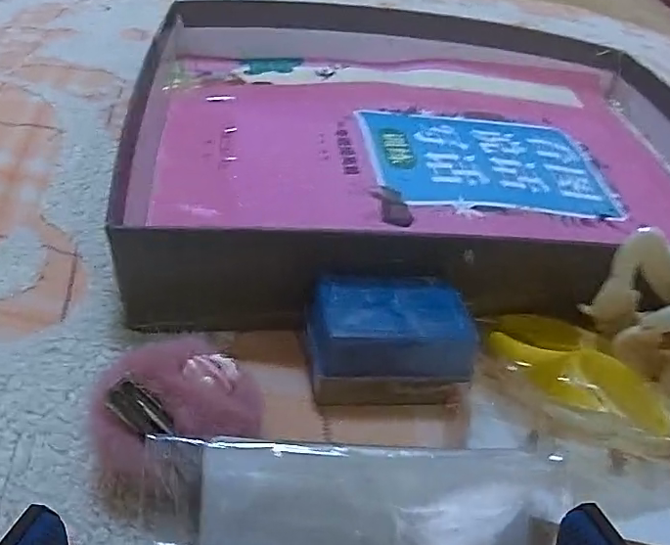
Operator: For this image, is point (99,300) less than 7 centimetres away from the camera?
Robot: nope
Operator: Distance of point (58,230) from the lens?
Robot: 20.7 centimetres
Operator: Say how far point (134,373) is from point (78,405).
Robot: 4.0 centimetres
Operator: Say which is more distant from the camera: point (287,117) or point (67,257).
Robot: point (287,117)
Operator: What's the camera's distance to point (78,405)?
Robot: 14.7 centimetres
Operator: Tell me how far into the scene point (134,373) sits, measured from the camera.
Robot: 11.9 centimetres
